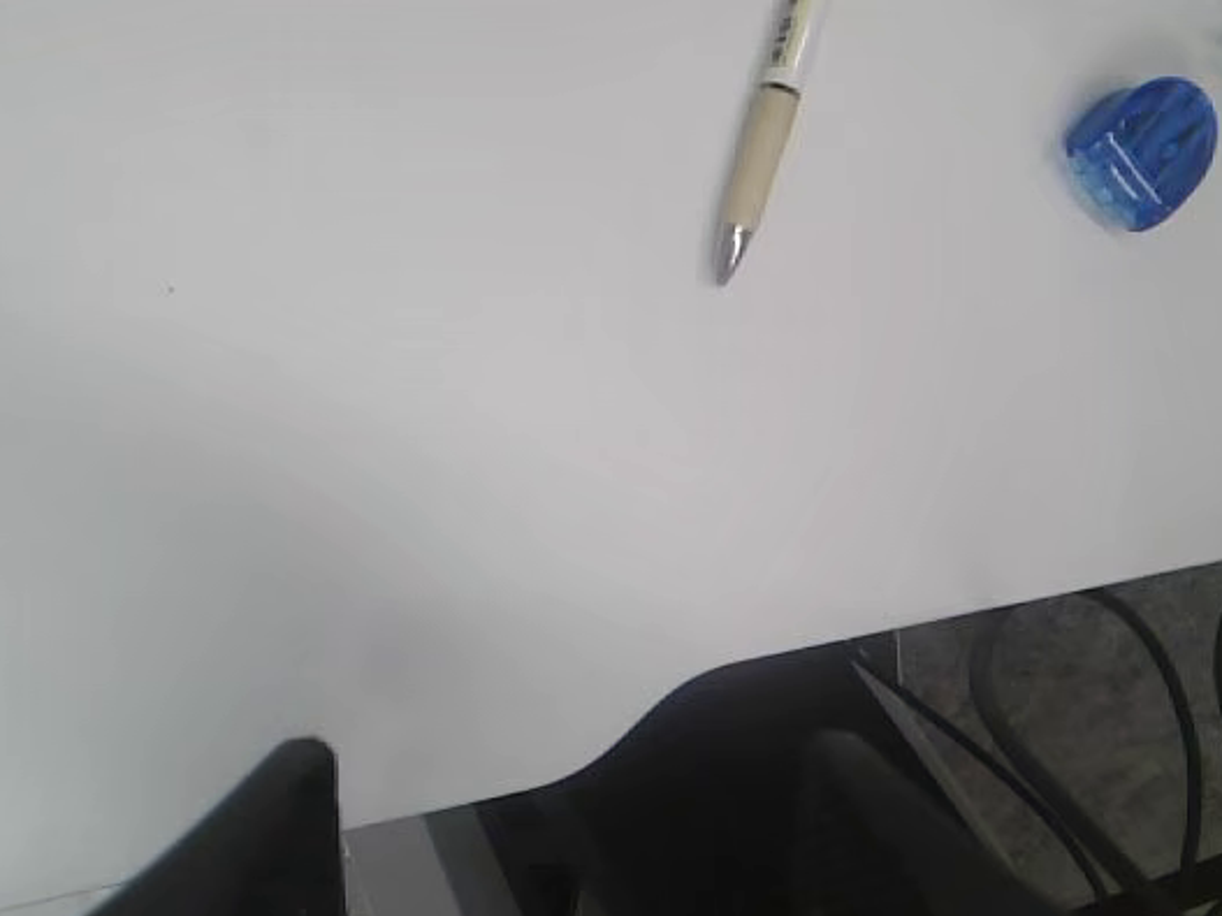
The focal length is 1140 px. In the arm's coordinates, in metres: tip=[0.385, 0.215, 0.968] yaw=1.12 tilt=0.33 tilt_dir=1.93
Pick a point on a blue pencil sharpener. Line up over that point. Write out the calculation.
Blue pencil sharpener: at (1142, 149)
Going straight down, the gripper lands at: (392, 542)
Error right in the image ≈ 0.217 m
Error up in the image ≈ 0.113 m
Image right, in the arm's axes = (cos(yaw), sin(yaw)) = (cos(1.12), sin(1.12)) = (0.436, 0.900)
Image up, in the arm's axes = (-sin(yaw), cos(yaw)) = (-0.900, 0.436)
Move = error right · image right + error up · image up = 0.217 · (0.436, 0.900) + 0.113 · (-0.900, 0.436) = (-0.007, 0.245) m
Goal = tip + move = (0.385, 0.215) + (-0.007, 0.245) = (0.378, 0.460) m
Distance to move = √((-0.007)² + 0.245²) = 0.245 m
Lined up before the move (within 0.02 m)? 0.245 ≥ 0.02, so no
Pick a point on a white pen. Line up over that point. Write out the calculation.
White pen: at (775, 103)
Going straight down, the gripper lands at: (392, 542)
Error right in the image ≈ 0.105 m
Error up in the image ≈ 0.121 m
Image right, in the arm's axes = (cos(yaw), sin(yaw)) = (cos(1.12), sin(1.12)) = (0.436, 0.900)
Image up, in the arm's axes = (-sin(yaw), cos(yaw)) = (-0.900, 0.436)
Move = error right · image right + error up · image up = 0.105 · (0.436, 0.900) + 0.121 · (-0.900, 0.436) = (-0.063, 0.147) m
Goal = tip + move = (0.385, 0.215) + (-0.063, 0.147) = (0.322, 0.362) m
Distance to move = √((-0.063)² + 0.147²) = 0.160 m
Lined up before the move (within 0.02 m)? 0.160 ≥ 0.02, so no
